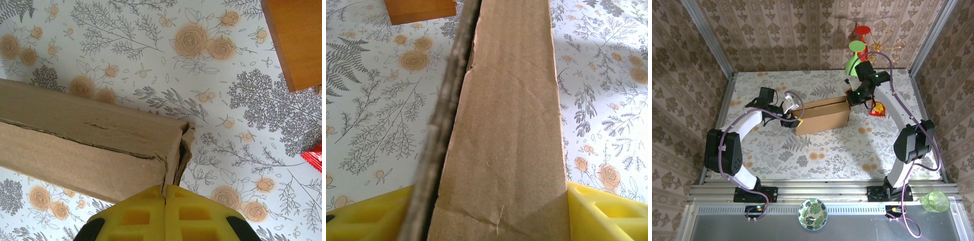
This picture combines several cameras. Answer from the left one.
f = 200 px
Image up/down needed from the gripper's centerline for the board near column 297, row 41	up
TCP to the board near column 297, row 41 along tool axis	17.0 centimetres
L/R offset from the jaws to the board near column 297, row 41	right: 15.5 centimetres
